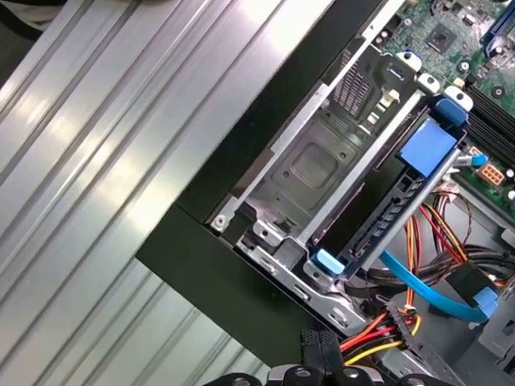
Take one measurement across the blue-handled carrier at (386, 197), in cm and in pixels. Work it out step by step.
Actual span ≈ 10.6 cm
Endpoints: (336, 259), (462, 107)
Apparent span = sqrt((462 - 336)^2 + (259 - 107)^2) = 197 px
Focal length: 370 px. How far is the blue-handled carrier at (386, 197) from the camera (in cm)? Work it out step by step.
Depth = focal length * actual span / apparent span = 370 * 10.6 / 197 = 19.9 cm
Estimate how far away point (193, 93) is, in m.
0.371
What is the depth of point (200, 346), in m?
0.370
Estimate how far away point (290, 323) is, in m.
0.190
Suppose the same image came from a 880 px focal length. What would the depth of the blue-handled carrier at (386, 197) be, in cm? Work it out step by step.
Depth = focal length * actual span / apparent span = 880 * 10.6 / 197 = 47.4 cm
